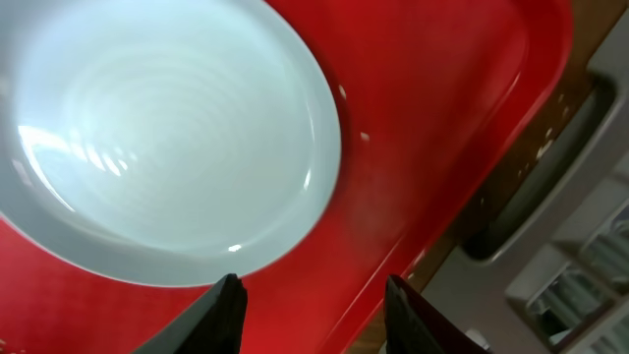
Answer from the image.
How far does the hand have to reach forward to get level with the red tray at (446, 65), in mm? Leave out the unit.
122

how much to nudge the hand left or right for the red tray
(Unit: mm)
right: 76

